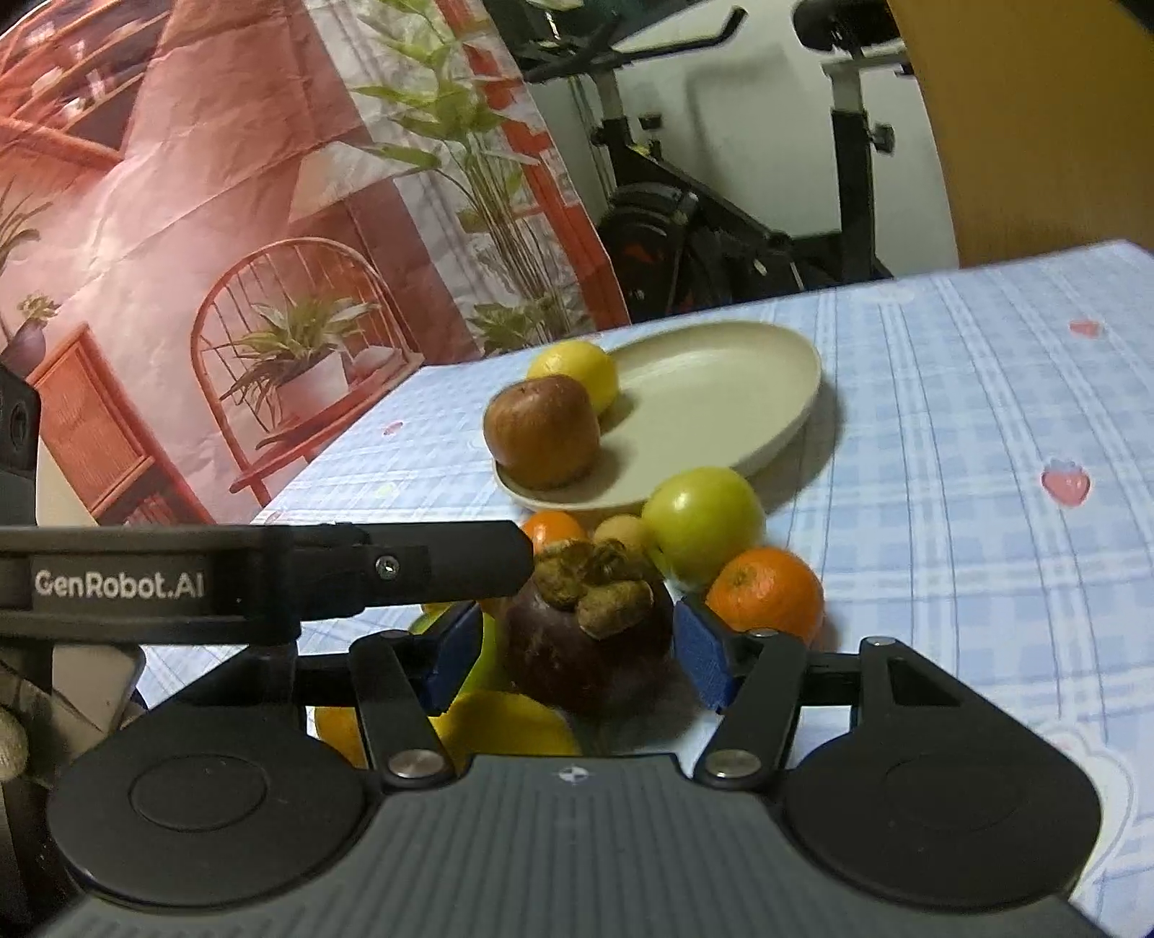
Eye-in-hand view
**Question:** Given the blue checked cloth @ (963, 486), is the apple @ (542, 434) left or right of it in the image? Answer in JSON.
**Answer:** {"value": "left"}

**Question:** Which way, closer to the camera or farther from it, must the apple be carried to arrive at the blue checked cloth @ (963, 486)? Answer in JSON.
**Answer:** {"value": "closer"}

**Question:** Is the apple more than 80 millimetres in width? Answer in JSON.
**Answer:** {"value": false}

